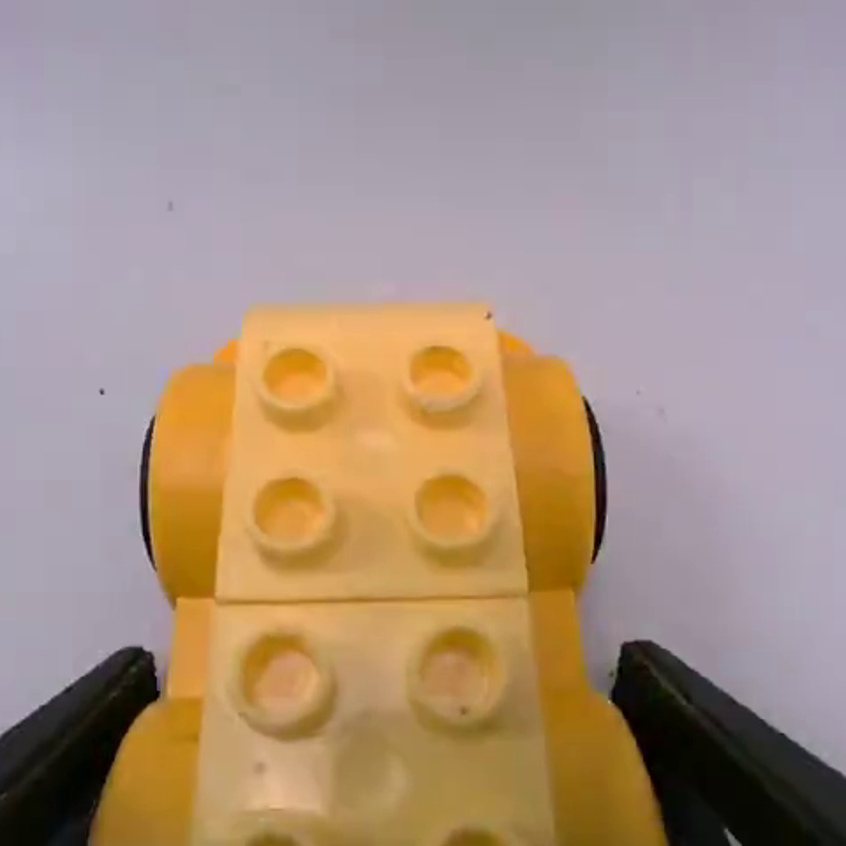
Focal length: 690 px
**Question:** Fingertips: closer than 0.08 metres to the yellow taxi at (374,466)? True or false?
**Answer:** true

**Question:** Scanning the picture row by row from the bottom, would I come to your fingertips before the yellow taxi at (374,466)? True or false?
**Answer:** true

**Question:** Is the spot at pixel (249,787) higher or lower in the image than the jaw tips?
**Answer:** lower

